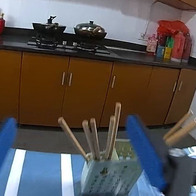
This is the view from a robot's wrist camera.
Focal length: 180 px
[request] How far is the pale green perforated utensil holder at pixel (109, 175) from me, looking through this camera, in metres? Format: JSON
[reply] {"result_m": 0.35}
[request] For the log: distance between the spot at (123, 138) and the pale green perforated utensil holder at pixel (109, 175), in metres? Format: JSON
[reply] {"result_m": 1.42}
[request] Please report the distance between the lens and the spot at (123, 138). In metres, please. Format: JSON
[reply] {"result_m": 1.73}
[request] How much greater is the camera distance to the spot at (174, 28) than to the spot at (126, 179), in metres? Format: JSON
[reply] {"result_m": 1.52}
